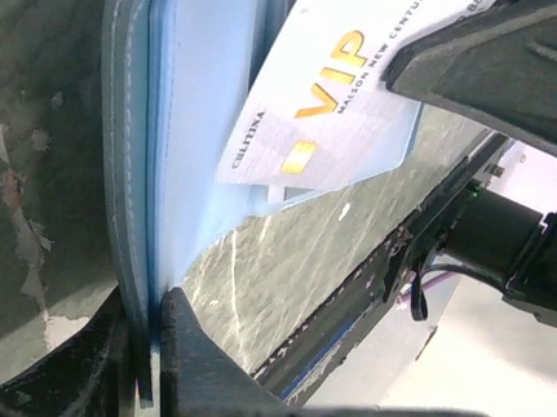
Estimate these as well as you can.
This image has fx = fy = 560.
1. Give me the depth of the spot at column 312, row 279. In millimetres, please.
306 millimetres
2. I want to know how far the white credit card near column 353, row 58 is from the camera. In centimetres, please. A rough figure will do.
16 centimetres
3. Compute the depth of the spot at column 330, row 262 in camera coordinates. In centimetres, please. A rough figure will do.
32 centimetres
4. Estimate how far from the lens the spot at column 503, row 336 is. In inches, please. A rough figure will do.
42 inches
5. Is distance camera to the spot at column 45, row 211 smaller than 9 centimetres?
nope
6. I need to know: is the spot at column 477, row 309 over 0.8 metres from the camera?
yep
